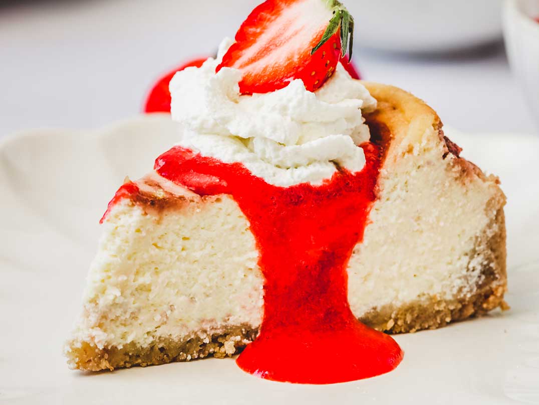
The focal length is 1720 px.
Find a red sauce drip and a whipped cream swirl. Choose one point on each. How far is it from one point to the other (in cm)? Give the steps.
Red sauce drip: pixel (301, 268), depth ≈ 39.5 cm
Whipped cream swirl: pixel (274, 123), depth ≈ 38.4 cm
Difference across the image ≈ 3.3 cm
Depth difference = 39.5 − 38.4 = 1.1 cm
Distance = √(difference across the image² + depth difference²) = √(3.3² + 1.1²) = 3.5 cm
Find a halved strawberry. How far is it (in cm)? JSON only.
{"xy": [291, 40], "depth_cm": 39.1}
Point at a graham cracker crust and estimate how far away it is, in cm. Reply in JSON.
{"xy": [247, 334], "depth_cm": 39.6}
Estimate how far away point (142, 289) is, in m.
0.39
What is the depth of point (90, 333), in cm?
37.4
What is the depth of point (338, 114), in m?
0.39
